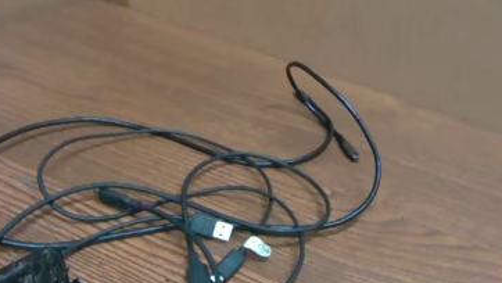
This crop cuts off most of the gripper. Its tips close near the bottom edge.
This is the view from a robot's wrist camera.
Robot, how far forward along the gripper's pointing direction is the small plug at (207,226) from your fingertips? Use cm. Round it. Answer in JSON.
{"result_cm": 19}
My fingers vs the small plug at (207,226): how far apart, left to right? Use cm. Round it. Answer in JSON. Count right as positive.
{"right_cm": -6}
